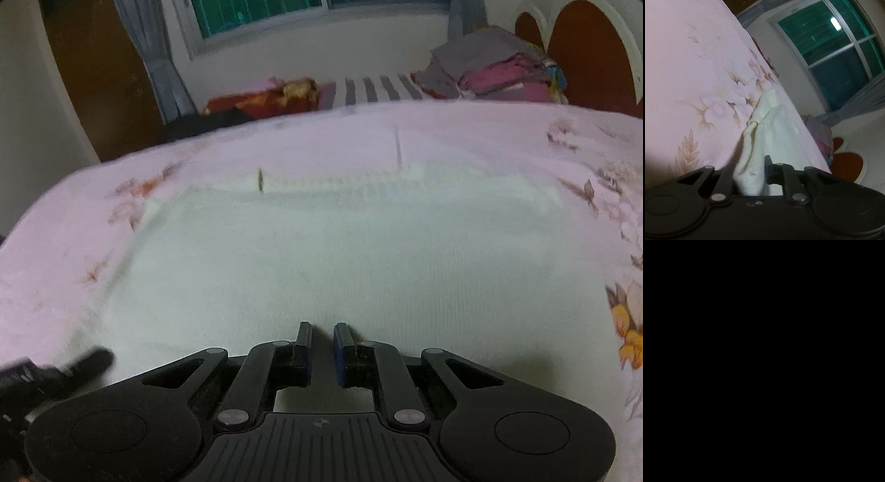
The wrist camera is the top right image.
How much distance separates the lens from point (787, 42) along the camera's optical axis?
64.22 inches

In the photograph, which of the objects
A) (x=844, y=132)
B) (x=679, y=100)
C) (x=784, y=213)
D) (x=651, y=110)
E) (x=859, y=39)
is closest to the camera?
(x=784, y=213)

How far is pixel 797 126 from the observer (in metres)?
0.40

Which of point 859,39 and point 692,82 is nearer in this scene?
point 692,82

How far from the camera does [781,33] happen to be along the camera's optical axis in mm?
1590

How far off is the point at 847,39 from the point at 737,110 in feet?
6.92

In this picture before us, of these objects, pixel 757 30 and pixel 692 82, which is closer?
pixel 692 82

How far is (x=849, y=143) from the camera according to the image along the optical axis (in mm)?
1702

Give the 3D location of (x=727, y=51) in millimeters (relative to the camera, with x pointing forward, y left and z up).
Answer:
(227, 69, 129)

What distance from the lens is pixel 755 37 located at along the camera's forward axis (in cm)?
163.9

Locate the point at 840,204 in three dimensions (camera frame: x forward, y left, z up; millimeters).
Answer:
(48, -36, -39)

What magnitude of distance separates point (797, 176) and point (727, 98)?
5.00 inches

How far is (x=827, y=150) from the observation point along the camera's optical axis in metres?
1.42

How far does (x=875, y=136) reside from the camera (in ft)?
4.82

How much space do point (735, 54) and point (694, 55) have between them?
0.13 m

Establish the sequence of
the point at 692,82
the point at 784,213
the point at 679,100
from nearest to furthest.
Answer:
1. the point at 784,213
2. the point at 679,100
3. the point at 692,82

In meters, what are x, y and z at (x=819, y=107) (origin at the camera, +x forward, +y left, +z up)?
(1.915, -0.808, 0.196)

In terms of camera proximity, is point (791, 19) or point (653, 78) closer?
point (653, 78)

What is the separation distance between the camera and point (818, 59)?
66.38 inches

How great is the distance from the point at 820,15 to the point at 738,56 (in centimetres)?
193.5

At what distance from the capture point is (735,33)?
31.3 cm

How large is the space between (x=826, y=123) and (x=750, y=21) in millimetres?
1819

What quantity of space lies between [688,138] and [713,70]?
0.353 feet
